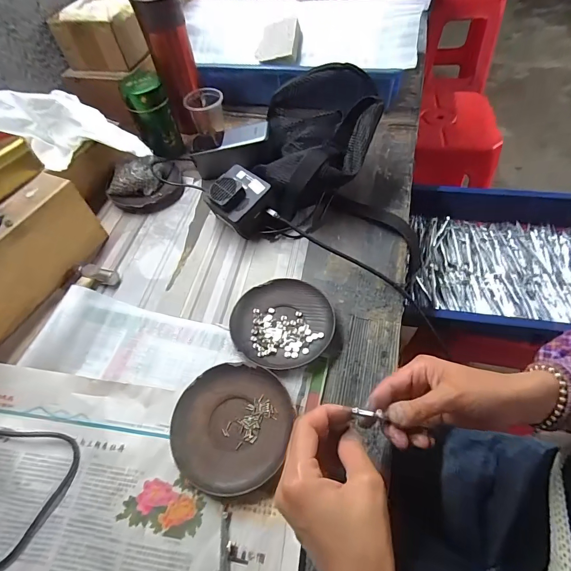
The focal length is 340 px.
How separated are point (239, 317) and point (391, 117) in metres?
0.47

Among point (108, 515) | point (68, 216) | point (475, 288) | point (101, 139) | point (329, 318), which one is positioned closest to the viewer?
point (108, 515)

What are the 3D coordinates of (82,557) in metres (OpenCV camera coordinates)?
(-0.171, 0.230, 0.285)

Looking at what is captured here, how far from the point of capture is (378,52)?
0.56 meters

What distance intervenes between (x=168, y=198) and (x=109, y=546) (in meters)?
0.43

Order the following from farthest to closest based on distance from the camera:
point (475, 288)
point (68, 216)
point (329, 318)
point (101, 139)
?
point (475, 288) > point (101, 139) > point (68, 216) > point (329, 318)

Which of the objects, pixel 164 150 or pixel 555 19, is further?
pixel 555 19

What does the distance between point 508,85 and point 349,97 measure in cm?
170.3

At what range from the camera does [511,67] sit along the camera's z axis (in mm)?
1706

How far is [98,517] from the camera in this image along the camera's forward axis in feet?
0.98

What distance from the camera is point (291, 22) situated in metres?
0.58

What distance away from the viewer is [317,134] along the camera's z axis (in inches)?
21.53

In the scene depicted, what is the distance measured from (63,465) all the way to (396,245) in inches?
17.56

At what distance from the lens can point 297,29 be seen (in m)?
0.59

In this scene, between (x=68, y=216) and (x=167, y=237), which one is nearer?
(x=68, y=216)

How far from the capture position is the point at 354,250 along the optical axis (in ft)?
1.50

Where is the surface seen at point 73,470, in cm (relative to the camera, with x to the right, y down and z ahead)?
(-20.2, 17.6, 32.1)

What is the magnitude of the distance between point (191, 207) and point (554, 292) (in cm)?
58.7

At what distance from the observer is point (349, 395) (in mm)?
350

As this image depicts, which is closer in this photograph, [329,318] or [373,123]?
[329,318]

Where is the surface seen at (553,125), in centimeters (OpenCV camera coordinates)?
(125.0, -74.6, 157.1)

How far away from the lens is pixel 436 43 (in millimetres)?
1579

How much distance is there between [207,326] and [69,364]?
0.514 feet
